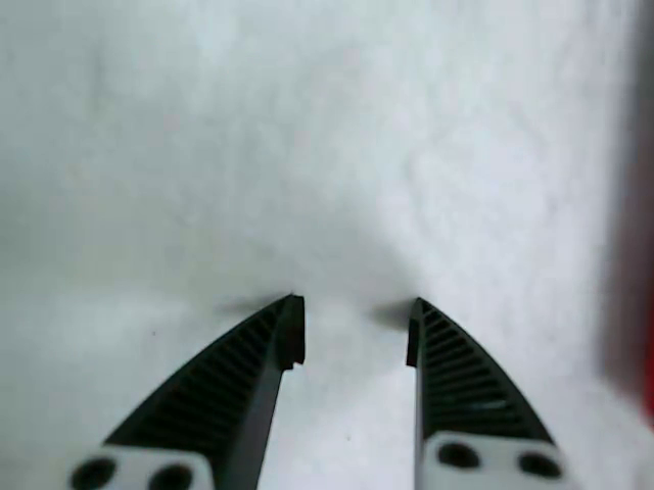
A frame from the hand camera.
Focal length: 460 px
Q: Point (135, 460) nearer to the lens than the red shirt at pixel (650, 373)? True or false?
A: true
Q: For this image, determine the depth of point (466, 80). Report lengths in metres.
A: About 0.110 metres.
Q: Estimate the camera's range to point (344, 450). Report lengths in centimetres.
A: It's roughly 14.0 centimetres from the lens.
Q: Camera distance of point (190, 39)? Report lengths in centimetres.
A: Looks like 10.8 centimetres.
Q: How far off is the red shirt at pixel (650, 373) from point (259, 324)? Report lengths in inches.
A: I'd say 4.3 inches.
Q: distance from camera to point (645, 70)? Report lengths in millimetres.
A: 108 millimetres or so.
